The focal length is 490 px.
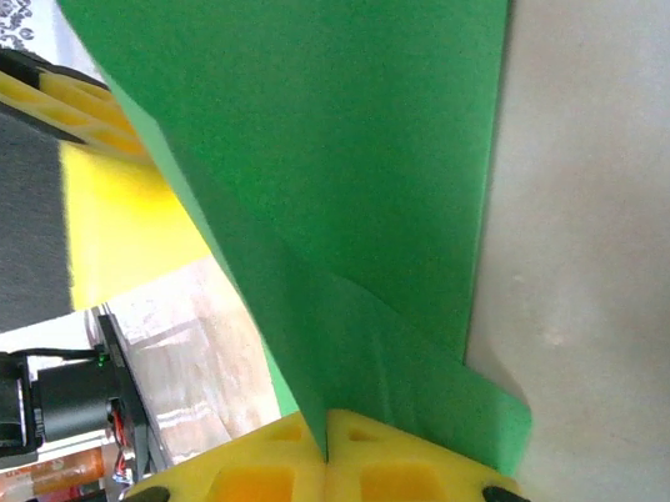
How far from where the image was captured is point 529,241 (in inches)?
2.50

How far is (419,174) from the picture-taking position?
7.4 cm

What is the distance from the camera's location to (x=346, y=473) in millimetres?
68

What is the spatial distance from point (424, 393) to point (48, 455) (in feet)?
2.88

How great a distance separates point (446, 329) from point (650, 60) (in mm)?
43

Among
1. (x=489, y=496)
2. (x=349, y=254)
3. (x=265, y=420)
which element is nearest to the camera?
(x=489, y=496)

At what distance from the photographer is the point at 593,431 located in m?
0.06

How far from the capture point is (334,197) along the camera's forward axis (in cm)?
7.9

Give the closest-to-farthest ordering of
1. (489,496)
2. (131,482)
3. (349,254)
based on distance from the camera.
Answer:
(489,496)
(349,254)
(131,482)

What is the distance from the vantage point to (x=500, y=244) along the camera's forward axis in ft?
0.22

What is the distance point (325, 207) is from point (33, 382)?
421 millimetres

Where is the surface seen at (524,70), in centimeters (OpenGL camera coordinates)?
(2.3, 2.2, -6.1)

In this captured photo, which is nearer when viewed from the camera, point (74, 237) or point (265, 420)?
point (74, 237)

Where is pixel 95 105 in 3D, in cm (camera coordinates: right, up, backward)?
(-6.4, 3.9, -12.8)

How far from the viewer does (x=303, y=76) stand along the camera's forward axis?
7.3 centimetres

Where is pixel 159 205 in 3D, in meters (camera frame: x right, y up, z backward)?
(-0.037, 0.010, -0.101)

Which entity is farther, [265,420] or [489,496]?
[265,420]

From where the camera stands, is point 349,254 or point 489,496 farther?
point 349,254

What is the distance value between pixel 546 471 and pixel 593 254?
0.098ft

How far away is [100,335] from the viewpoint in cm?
48.9

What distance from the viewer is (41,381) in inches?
15.59

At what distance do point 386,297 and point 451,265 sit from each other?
0.045ft

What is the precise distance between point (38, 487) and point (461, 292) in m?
0.92
